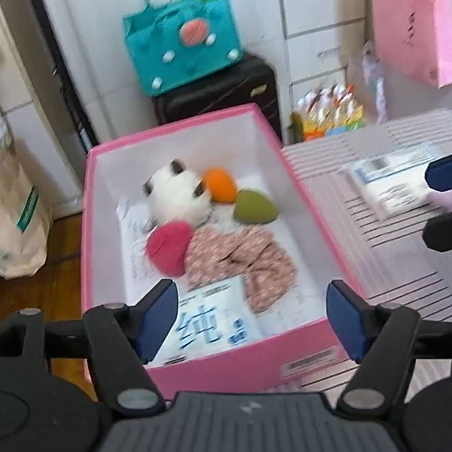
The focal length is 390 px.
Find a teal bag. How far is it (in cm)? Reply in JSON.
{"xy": [187, 39], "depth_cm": 91.9}
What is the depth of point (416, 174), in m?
0.46
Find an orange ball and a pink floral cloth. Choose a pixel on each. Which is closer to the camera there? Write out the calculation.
Orange ball: pixel (221, 186), depth ≈ 47.2 cm
Pink floral cloth: pixel (215, 255), depth ≈ 38.1 cm
Depths: 38.1 < 47.2
Closer to the camera: pink floral cloth
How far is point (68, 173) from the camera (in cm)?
134.1
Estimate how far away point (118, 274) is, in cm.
39.8
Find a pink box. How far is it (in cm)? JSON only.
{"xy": [236, 139], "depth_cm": 47.2}
